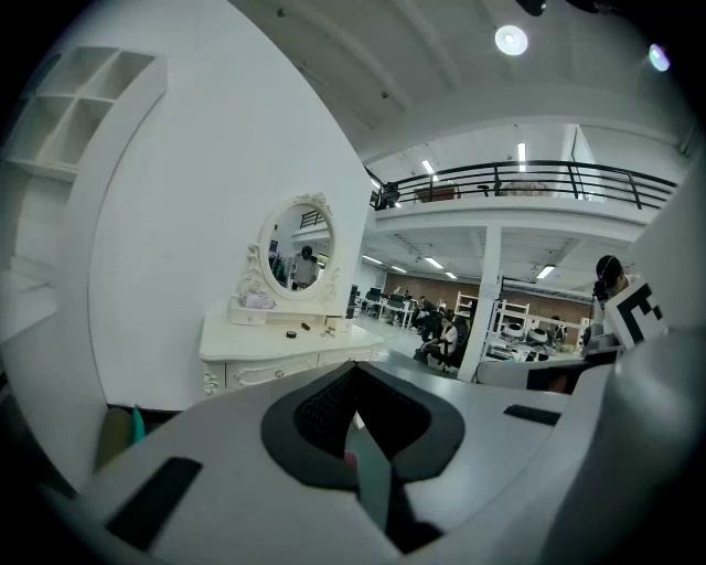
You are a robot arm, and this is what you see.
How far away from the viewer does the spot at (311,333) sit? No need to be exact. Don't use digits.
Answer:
eight hundred sixty-nine millimetres
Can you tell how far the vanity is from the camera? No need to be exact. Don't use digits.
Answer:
six hundred twenty-two millimetres
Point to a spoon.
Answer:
no spoon in view
